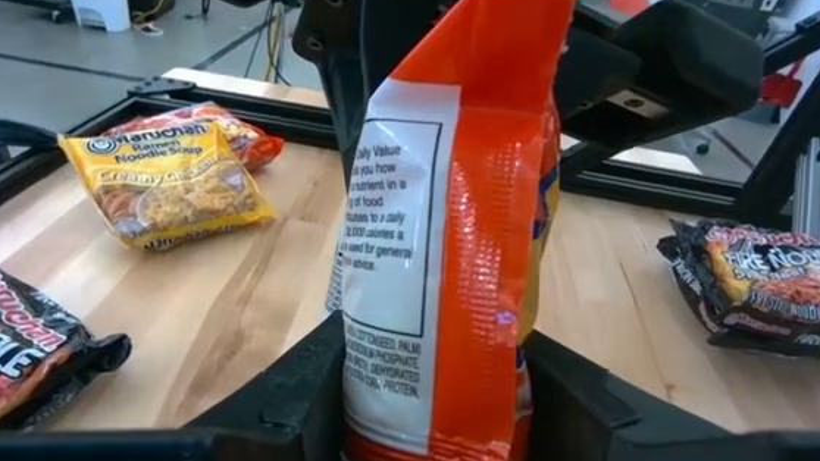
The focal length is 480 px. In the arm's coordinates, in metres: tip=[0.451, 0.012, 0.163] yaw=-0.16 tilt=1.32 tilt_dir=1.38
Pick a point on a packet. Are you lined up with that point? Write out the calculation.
Packet: at (456, 232)
Spot straight below the gripper: (422, 332)
Offset right in the picture ≈ -0.004 m
Offset up in the picture ≈ -0.016 m (measured in the arm's xy plane; from this camera angle, the point appears above the landing spot)
Picture right, in the arm's axes = (cos(yaw), sin(yaw)) = (cos(-0.16), sin(-0.16)) = (0.987, -0.159)
Picture up, in the arm's axes = (-sin(yaw), cos(yaw)) = (0.159, 0.987)
Move = offset right × picture right + offset up × picture up = -0.004 × (0.987, -0.159) + (-0.016) × (0.159, 0.987) = (-0.006, -0.015) m
Target = tip + move = (0.451, 0.012) + (-0.006, -0.015) = (0.445, -0.003) m
Distance to move = √((-0.006)² + (-0.015)²) = 0.016 m
Lined up (within 0.02 m)? 0.016 < 0.02, so yes
